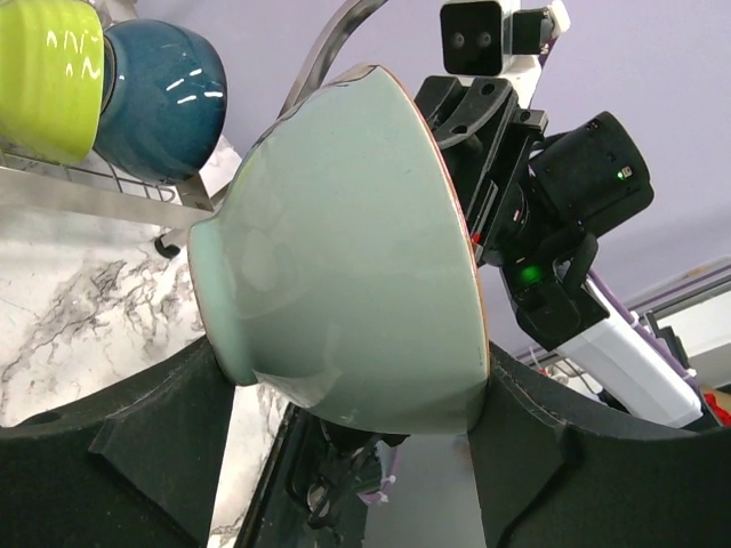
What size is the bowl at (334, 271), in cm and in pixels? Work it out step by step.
Physical span ≈ 8.7 cm
Edges: (287, 112), (381, 431)
Span in pixels = √((381 - 287)² + (431 - 112)²) = 333 px
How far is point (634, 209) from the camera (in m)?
0.295
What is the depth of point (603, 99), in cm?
57.1
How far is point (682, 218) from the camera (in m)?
0.626
